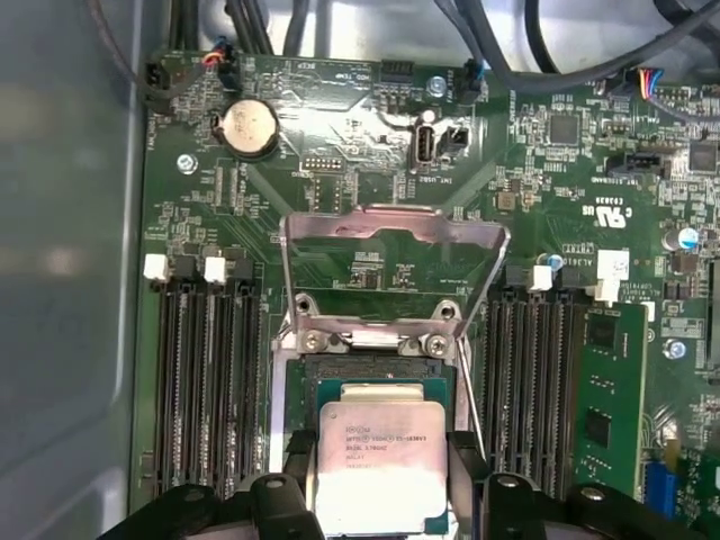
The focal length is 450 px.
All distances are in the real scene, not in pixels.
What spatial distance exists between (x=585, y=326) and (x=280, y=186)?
12.6cm

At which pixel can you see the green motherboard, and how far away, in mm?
[372,123], 173 mm

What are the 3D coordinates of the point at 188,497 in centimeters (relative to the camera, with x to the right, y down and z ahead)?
(-3.9, 5.2, 10.3)

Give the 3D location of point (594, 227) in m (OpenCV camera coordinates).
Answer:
(0.094, -0.019, 0.176)

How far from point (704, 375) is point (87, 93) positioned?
24.6 cm

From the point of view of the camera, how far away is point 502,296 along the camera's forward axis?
0.170 meters

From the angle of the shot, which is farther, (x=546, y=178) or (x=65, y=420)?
(x=546, y=178)

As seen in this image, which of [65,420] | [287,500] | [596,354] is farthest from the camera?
[596,354]

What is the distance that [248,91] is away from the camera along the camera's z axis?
171 millimetres

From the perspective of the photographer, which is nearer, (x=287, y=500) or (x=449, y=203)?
(x=287, y=500)

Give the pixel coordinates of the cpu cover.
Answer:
(326, 225)

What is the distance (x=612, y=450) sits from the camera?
150mm

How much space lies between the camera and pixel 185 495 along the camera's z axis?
0.338 feet

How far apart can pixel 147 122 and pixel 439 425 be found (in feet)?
0.509

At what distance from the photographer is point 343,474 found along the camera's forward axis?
14.9cm

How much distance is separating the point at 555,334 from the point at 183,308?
0.141 meters

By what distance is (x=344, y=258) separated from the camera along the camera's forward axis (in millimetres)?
172

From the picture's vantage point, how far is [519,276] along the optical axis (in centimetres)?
15.7

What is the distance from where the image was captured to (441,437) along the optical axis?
0.151 m
